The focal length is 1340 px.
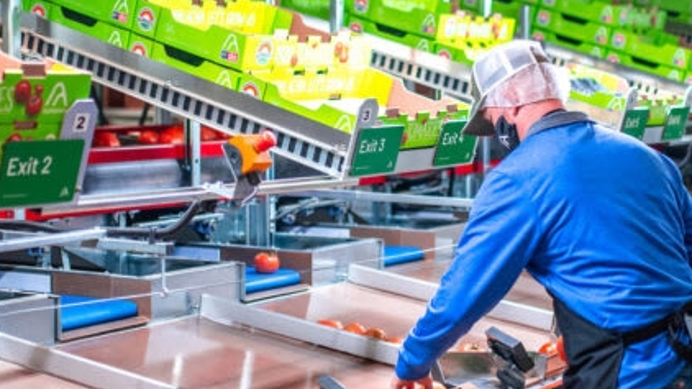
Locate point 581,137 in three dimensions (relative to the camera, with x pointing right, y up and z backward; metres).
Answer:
(0.53, 0.13, -3.03)

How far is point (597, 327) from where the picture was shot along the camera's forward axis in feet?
9.93

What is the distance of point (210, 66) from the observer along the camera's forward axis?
463 cm

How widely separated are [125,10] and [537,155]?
219 cm

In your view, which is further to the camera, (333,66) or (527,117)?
(333,66)

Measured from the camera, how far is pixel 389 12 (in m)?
7.04

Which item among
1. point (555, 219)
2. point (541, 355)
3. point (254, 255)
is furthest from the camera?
point (254, 255)

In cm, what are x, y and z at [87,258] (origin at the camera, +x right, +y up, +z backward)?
(-92, -23, -482)

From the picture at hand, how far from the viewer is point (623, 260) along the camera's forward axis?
2999 millimetres

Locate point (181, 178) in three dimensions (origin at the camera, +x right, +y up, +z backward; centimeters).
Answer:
(-68, 7, -560)

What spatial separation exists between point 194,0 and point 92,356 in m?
2.13

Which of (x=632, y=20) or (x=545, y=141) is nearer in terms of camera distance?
(x=545, y=141)

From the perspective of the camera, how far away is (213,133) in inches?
276

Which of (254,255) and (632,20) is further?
(632,20)

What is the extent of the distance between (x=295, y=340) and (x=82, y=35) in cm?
133

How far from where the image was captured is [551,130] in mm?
3055

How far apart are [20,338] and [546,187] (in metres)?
1.73

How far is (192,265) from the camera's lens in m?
4.85

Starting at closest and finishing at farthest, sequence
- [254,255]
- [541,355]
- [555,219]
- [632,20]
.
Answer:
[555,219] → [541,355] → [254,255] → [632,20]

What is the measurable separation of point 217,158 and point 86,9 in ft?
4.90

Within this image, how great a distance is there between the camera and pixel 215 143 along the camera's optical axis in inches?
252

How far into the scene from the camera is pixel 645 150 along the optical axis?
3133 mm

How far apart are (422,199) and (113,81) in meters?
1.71
